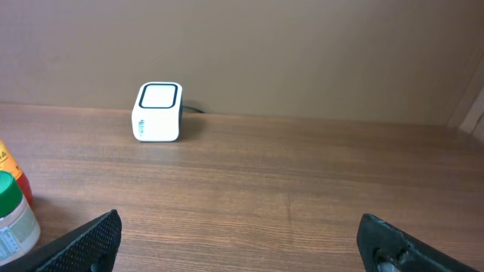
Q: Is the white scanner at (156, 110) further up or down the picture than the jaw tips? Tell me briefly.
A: In the picture, the white scanner at (156, 110) appears further up.
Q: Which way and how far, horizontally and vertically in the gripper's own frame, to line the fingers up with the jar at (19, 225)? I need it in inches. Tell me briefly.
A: Go 8.5 in left and 4.2 in down.
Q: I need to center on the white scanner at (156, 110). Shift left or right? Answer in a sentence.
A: Horizontally, the white scanner at (156, 110) is offset from the gripper to the left.
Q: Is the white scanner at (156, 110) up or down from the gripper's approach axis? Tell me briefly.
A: Shift down.
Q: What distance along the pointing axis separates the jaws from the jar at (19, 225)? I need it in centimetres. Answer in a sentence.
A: Along the tool axis, the jar at (19, 225) sits beyond the tool tip by 10.6 cm.
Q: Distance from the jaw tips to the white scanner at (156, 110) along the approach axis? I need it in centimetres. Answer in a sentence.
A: Measured along the approach axis, the fingertips are short of the white scanner at (156, 110) by 38.2 cm.
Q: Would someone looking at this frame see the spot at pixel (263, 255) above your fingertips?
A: No.
